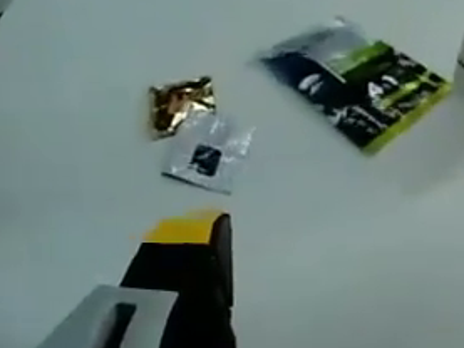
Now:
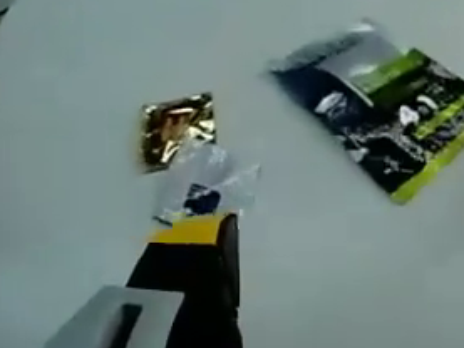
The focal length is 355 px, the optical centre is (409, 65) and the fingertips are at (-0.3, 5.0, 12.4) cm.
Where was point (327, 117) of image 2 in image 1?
[308, 92]
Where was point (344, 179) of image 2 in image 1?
[323, 139]
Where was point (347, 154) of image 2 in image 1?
[326, 119]
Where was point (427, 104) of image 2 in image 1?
[391, 82]
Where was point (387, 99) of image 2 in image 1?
[357, 78]
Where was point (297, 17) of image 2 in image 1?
[279, 16]
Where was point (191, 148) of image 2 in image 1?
[195, 118]
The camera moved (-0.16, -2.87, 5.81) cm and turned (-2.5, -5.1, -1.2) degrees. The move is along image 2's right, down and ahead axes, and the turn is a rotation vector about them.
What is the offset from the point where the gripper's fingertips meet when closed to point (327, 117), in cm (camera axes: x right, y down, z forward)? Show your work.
In image 1: (308, 92)
Lens distortion: small
Corrected for the turn = (308, 92) rotated by (2.5, 5.1, 1.2) degrees = (341, 74)
Shift in y = 74 - 117 = -43 px
Pixels from centre = 74 - 65 = 9 px
Depth = (focal length × move down - pixels from centre × move ahead) / shift = (355 × (-2.87) - 9 × 5.81) / (-43) = (-1018.85 - 52.29) / (-43) = -1071.14 / (-43) = 24.9 cm
Right of the camera ≈ -5.9 cm
Down from the camera ≈ 3.8 cm
Offset = (right, down, depth) - fingertips = (-5.9, 3.8, 24.9) - (-0.3, 5.0, 12.4) = (-5.6, -1.2, 12.5) cm
Is that point where the fingertips would close? no
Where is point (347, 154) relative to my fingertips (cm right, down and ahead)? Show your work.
In image 1: (326, 119)
Lens distortion: small
Corrected for the turn = (326, 119) rotated by (2.5, 5.1, 1.2) degrees = (358, 101)
Shift in y = 101 - 154 = -53 px
Pixels from centre = 101 - 65 = 36 px
Depth = (focal length × move down - pixels from centre × move ahead) / shift = (355 × (-2.87) - 36 × 5.81) / (-53) = (-1018.85 - 209.16) / (-53) = -1228.01 / (-53) = 23.2 cm
Right of the camera ≈ -4.2 cm
Down from the camera ≈ 6.0 cm
Offset = (right, down, depth) - fingertips = (-4.2, 6.0, 23.2) - (-0.3, 5.0, 12.4) = (-3.9, 1.0, 10.8) cm
Is that point where the fingertips would close? no
